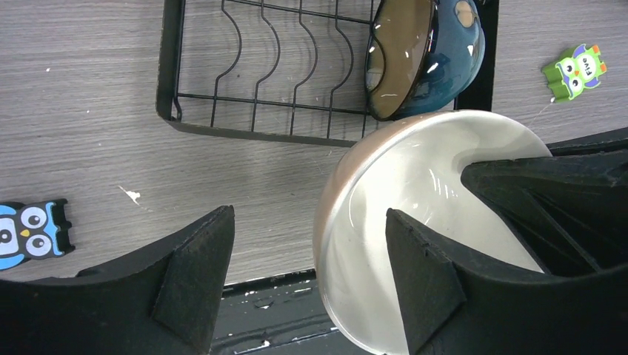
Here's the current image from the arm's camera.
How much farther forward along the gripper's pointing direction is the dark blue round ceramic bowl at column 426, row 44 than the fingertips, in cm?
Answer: 12.3 centimeters forward.
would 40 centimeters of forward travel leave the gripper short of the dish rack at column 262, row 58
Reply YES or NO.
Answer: NO
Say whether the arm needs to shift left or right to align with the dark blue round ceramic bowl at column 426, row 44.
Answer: right
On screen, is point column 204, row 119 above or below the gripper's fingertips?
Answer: Point column 204, row 119 appears above the gripper's fingertips in the image.
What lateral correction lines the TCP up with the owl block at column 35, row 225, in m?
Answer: Roughly 0.223 meters to the left for the owl block at column 35, row 225.
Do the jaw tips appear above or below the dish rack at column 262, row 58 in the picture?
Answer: The jaw tips appear below the dish rack at column 262, row 58 in the picture.
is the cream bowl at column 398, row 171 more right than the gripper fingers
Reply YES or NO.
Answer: YES
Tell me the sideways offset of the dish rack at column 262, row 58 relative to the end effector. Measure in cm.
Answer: That's 4.8 centimeters to the left.
